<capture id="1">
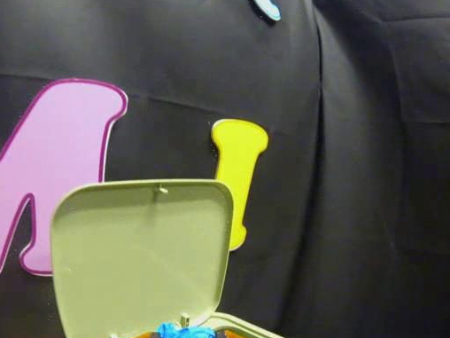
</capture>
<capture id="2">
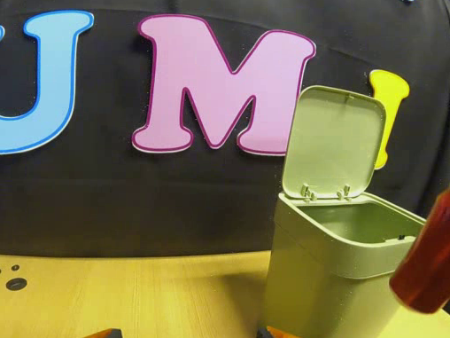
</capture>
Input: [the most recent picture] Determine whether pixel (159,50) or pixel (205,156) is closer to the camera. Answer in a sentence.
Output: Out of pixel (159,50) and pixel (205,156), closest to the camera is pixel (159,50).
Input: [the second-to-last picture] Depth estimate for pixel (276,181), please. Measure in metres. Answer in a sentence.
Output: The distance from the camera to pixel (276,181) is 0.64 m.
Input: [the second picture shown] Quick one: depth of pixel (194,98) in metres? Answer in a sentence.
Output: The distance between the lens and pixel (194,98) is 0.51 m.
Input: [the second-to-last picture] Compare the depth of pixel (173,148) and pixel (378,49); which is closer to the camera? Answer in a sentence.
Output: In the comparison between pixel (173,148) and pixel (378,49), the closer to the camera is pixel (173,148).
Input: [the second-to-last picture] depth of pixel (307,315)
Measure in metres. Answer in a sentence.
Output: Measured from the camera, pixel (307,315) is 0.78 m away.
